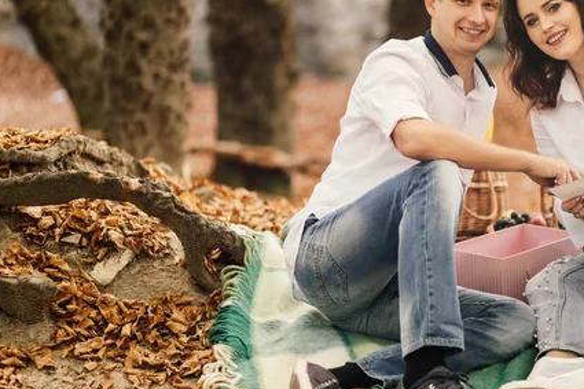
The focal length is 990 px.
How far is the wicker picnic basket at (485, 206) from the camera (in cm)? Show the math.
Edges: (488, 171), (475, 236)
Physical size ≈ 30.6 cm
Size in pixels = sqrt((488 - 475)^2 + (236 - 171)^2) = 66 px
Depth = focal length * physical size / size in pixels = 990 * 30.6 / 66 = 459.0 cm
